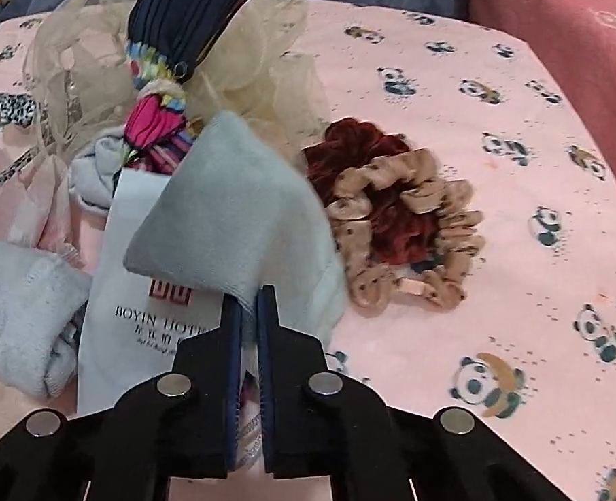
The surface at x=430, y=227 vs the surface at x=329, y=401: is the first one farther from the camera?
A: Yes
B: No
-> A: Yes
Estimate the distance from the camera to the surface at x=3, y=229.
A: 242 millimetres
B: 170 millimetres
-> B: 170 millimetres
Is the surface at x=310, y=225 or is the surface at x=345, y=37 the farther one from the camera?
A: the surface at x=345, y=37
B: the surface at x=310, y=225
-> A: the surface at x=345, y=37
How far does the camera sit from the surface at x=439, y=222?
A: 188 millimetres
B: 122 millimetres
-> A: 188 millimetres
How much distance separates the camera from the surface at x=605, y=313?
A: 86 millimetres
B: 189 millimetres
-> B: 189 millimetres
